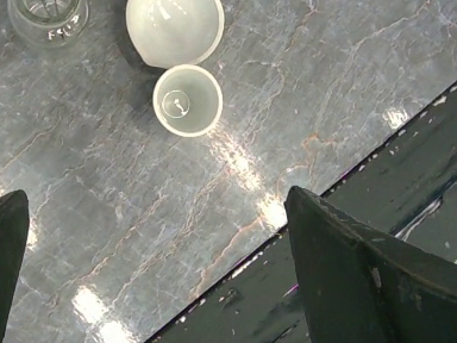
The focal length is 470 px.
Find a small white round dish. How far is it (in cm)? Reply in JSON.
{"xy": [175, 16], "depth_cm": 31.2}
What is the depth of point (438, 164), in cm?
36.8
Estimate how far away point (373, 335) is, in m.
0.09
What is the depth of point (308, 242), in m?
0.13
